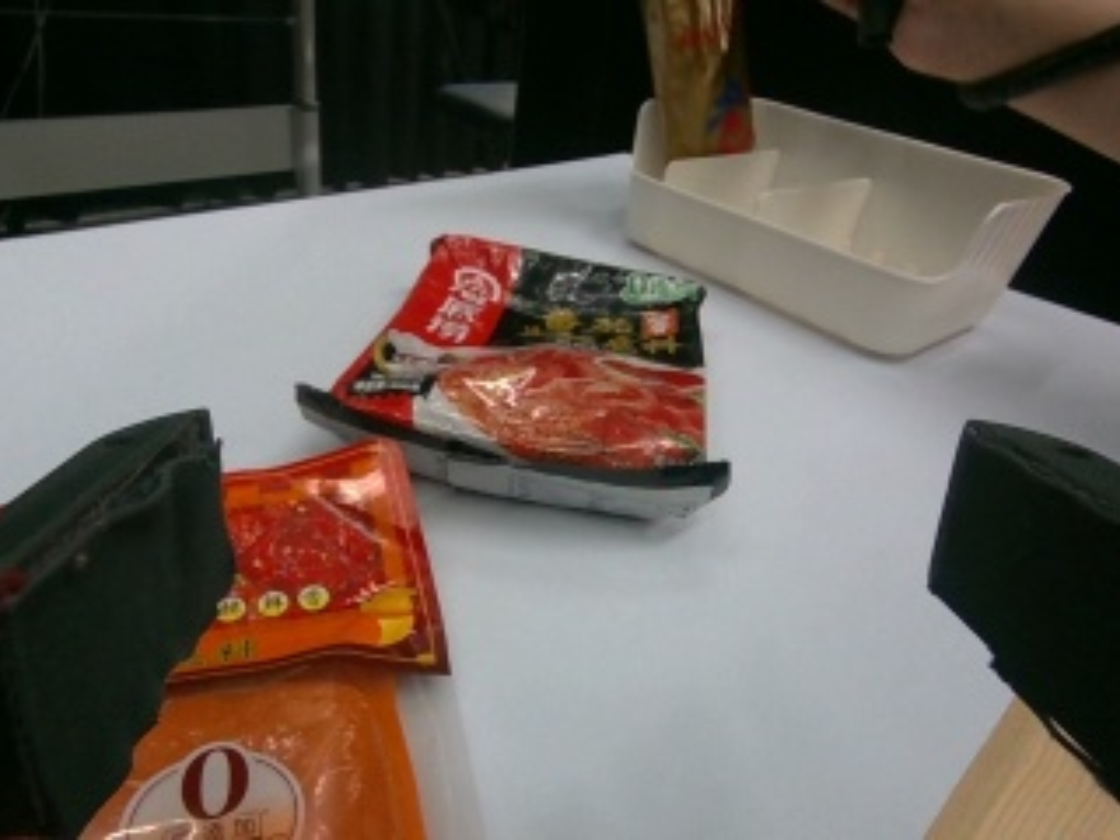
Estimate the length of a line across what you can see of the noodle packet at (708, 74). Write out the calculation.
Physical size ≈ 6.1 cm
Opposite edges: (657, 80), (747, 70)
Size in the image = √((747 − 657)² + (80 − 70)²) = 91 px
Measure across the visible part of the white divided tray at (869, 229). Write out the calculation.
Physical size ≈ 23.2 cm
Opposite edges: (630, 175), (1009, 276)
Size in the image = √((1009 − 630)² + (276 − 175)²) = 392 px
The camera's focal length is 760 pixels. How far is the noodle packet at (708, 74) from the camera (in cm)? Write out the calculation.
Distance from the camera = focal length × physical size / size in the image = 760 × 6.1 / 91 = 50.9 cm
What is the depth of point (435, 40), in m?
2.509
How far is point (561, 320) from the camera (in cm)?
39.1
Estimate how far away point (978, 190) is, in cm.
46.5
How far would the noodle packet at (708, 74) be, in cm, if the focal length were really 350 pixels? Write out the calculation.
Distance from the camera = focal length × physical size / size in the image = 350 × 6.1 / 91 = 23.5 cm
